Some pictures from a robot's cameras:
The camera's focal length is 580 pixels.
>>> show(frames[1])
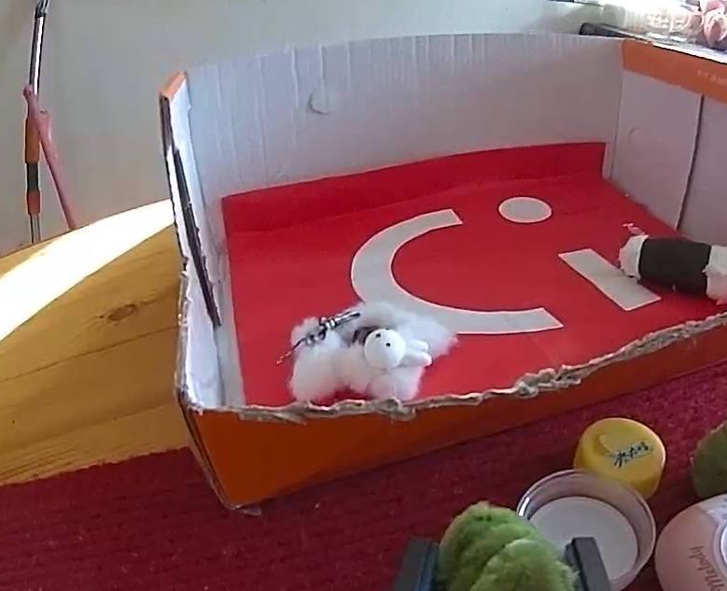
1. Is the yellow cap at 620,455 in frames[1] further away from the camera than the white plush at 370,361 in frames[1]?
Nope
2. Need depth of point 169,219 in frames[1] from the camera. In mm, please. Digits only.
417
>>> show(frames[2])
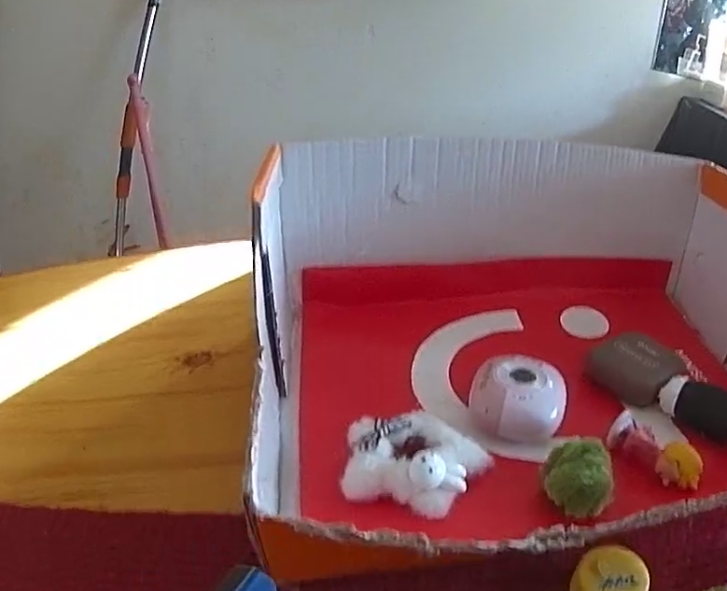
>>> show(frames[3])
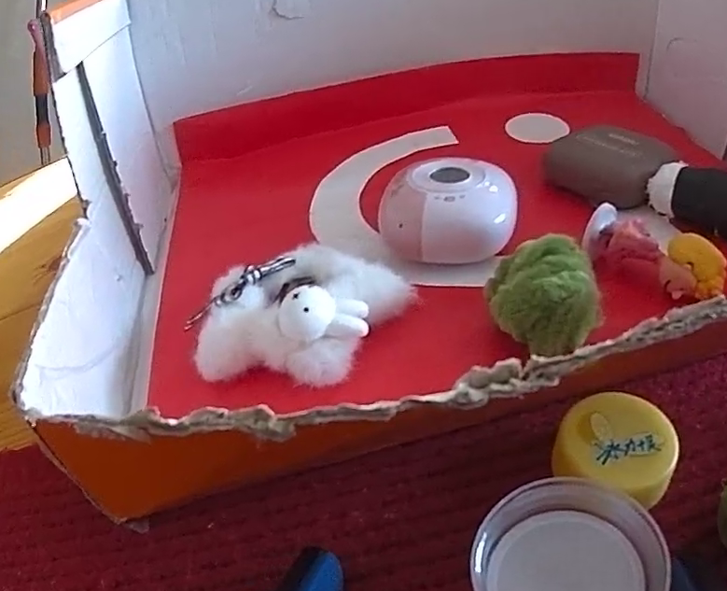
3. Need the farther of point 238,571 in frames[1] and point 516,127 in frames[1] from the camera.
point 516,127 in frames[1]
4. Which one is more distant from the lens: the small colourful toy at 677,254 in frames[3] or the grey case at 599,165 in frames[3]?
grey case
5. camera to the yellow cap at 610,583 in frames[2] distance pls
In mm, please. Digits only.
178
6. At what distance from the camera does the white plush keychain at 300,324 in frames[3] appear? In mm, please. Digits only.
147
